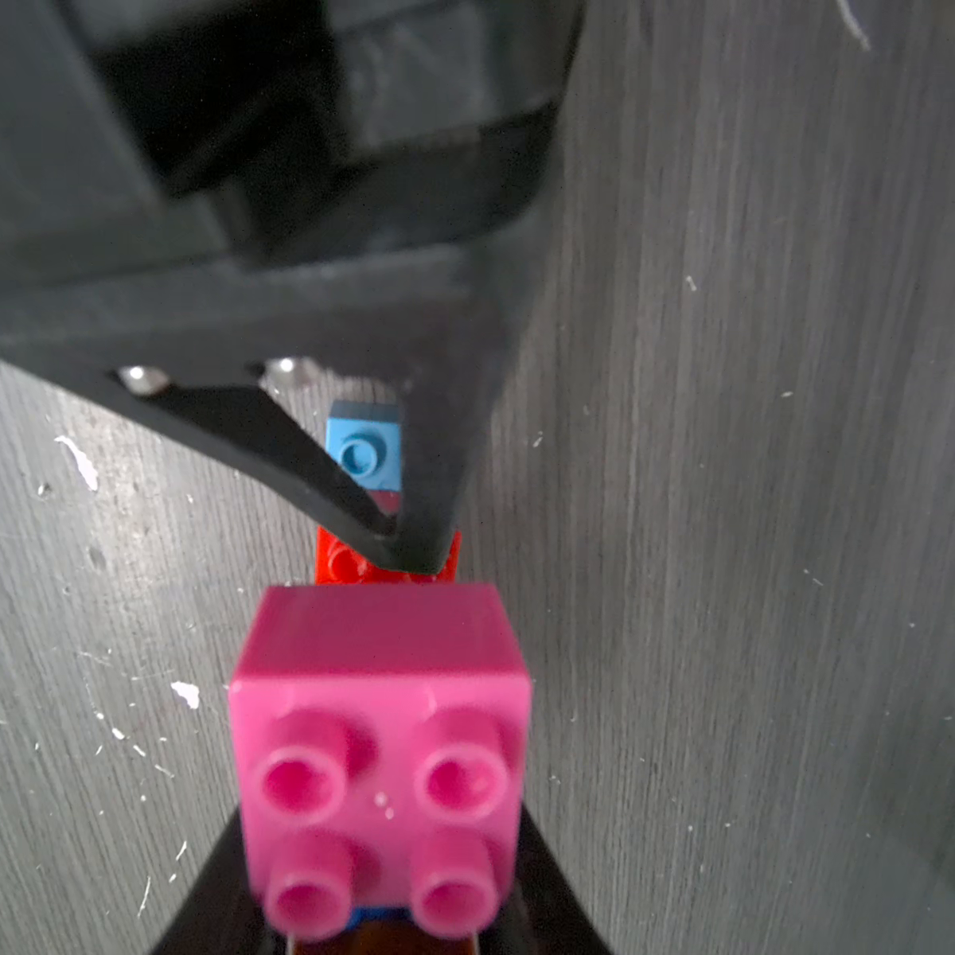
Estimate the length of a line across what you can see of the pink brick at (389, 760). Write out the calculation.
Physical size ≈ 3.1 cm
Opposite edges: (236, 764), (523, 758)
Apparent size = sqrt((523 - 236)^2 + (764 - 758)^2) = 287 px
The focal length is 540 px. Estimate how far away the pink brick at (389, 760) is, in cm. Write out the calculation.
Depth = focal length * physical size / apparent size = 540 * 3.1 / 287 = 5.8 cm
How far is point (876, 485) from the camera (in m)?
0.157
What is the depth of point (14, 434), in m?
0.144
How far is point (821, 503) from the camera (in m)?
0.158
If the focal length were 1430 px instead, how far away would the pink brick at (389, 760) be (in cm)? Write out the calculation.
Depth = focal length * physical size / apparent size = 1430 * 3.1 / 287 = 15.4 cm
